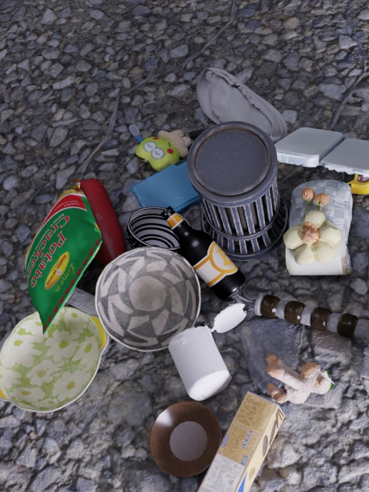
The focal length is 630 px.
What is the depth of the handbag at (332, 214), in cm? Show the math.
Opposite edges: (318, 180), (318, 275)
Physical span ≈ 16.2 cm
Span in the image = 275 - 180 = 95 px
Distance from the camera = focal length * physical span / span in the image = 630 * 16.2 / 95 = 107.4 cm
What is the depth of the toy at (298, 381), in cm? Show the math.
Opposite edges: (267, 384), (333, 383)
Physical span ≈ 10.1 cm
Span in the image = sqrt((333 - 267)^2 + (384 - 383)^2) = 66 px
Distance from the camera = focal length * physical span / span in the image = 630 * 10.1 / 66 = 96.4 cm
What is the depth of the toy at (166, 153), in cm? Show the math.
Opposite edges: (134, 150), (188, 150)
Physical span ≈ 10.8 cm
Span in the image = 188 - 134 = 54 px
Distance from the camera = focal length * physical span / span in the image = 630 * 10.8 / 54 = 126.0 cm
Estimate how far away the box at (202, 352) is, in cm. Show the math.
Opposite edges: (170, 354), (246, 311)
Physical span ≈ 14.2 cm
Span in the image = sqrt((246 - 170)^2 + (354 - 311)^2) = 87 px
Distance from the camera = focal length * physical span / span in the image = 630 * 14.2 / 87 = 102.8 cm
